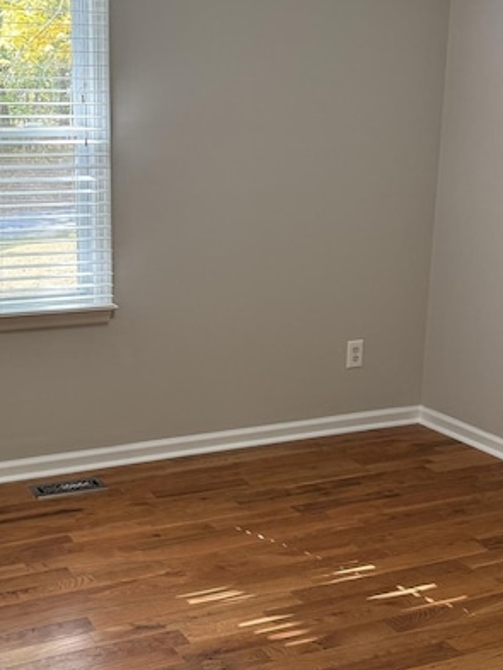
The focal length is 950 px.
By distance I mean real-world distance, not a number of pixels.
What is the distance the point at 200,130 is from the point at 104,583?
186cm

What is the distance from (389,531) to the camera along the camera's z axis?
3.45 metres

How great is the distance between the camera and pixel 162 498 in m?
3.63

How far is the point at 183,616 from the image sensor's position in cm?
277

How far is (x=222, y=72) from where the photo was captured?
12.6ft

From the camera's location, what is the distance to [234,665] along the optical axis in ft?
8.34

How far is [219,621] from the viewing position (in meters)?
2.76

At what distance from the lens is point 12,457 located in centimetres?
373

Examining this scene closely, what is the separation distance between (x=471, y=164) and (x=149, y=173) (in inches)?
57.0

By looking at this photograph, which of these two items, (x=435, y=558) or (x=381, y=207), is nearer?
(x=435, y=558)

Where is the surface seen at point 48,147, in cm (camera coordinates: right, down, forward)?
(-77, -71, 354)

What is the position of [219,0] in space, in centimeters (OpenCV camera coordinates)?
(-13, -132, 379)

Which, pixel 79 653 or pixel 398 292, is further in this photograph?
pixel 398 292

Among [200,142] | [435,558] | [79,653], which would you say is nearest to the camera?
[79,653]

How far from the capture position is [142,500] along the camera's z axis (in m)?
3.60

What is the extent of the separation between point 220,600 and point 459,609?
0.71 m

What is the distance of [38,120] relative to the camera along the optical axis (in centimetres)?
350

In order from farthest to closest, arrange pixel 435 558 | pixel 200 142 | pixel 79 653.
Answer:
pixel 200 142 > pixel 435 558 > pixel 79 653

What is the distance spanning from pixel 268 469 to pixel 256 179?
121 cm

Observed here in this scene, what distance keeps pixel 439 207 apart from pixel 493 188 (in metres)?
0.34

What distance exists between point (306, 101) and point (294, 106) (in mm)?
61

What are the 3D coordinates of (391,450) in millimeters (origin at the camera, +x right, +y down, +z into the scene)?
(606, 512, 4263)

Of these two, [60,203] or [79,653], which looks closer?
[79,653]
